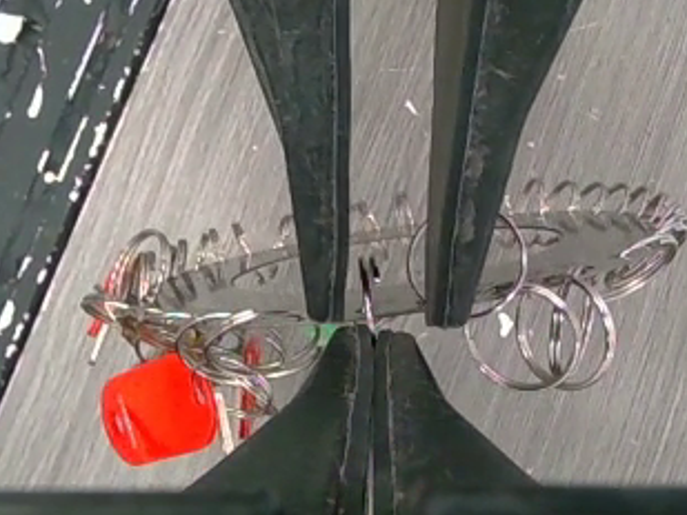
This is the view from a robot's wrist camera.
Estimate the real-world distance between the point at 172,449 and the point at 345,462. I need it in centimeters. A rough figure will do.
12 centimeters.

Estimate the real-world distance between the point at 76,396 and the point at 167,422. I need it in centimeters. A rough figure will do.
19 centimeters.

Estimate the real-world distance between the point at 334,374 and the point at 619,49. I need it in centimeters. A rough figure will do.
33 centimeters.

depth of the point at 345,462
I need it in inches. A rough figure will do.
4 inches.

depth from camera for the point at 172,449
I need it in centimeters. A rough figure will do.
20 centimeters.

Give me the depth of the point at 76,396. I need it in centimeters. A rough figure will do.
38 centimeters.

